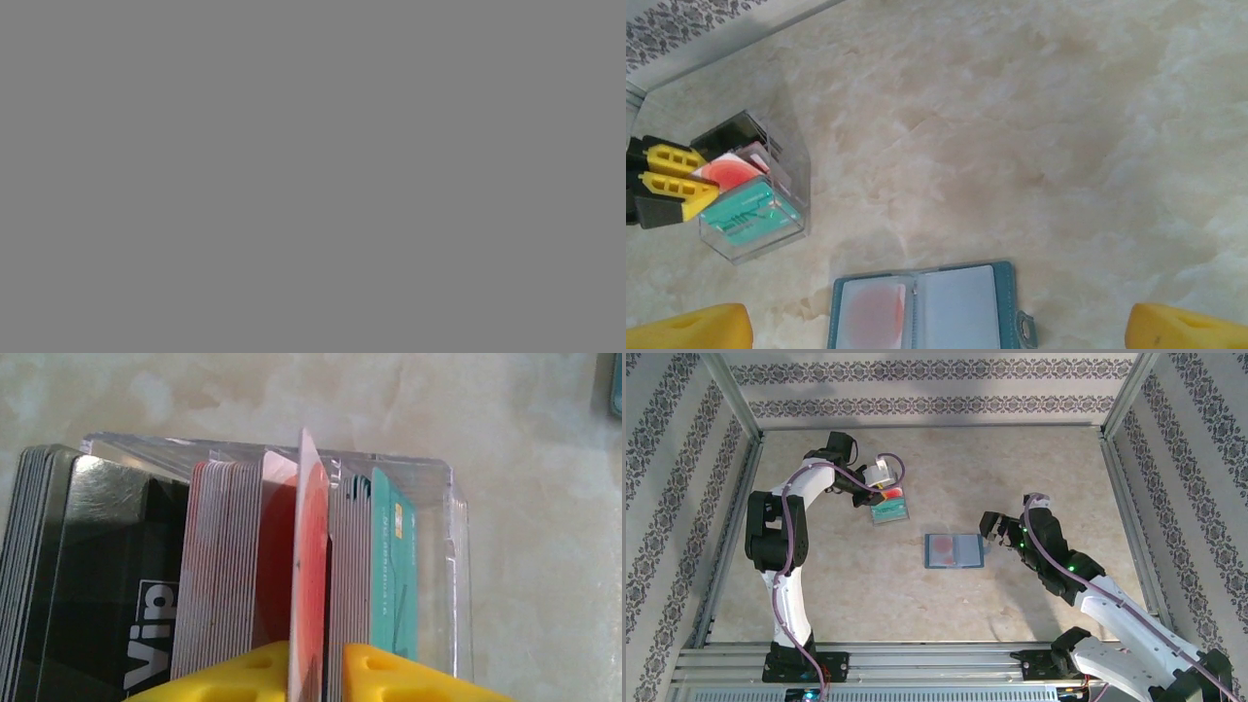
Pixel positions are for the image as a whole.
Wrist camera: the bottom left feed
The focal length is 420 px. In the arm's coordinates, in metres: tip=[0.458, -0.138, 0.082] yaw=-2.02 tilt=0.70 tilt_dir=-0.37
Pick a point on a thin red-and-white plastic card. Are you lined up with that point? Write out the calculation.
Thin red-and-white plastic card: at (308, 573)
Where the gripper would land if it went straight down: (320, 664)
Gap right in the image ≈ -0.001 m
Gap up in the image ≈ 0.018 m
Image right, in the arm's axes = (cos(yaw), sin(yaw)) = (cos(-2.02), sin(-2.02)) = (-0.434, -0.901)
Image up, in the arm's axes = (-sin(yaw), cos(yaw)) = (0.901, -0.434)
Move = gap right × image right + gap up × image up = -0.001 × (-0.434, -0.901) + 0.018 × (0.901, -0.434) = (0.017, -0.007) m
Target = tip + move = (0.458, -0.138) + (0.017, -0.007) = (0.475, -0.145) m
Length of the move = √(0.017² + (-0.007)²) = 0.018 m
Lined up (within 0.02 m)? 0.018 < 0.02, so yes
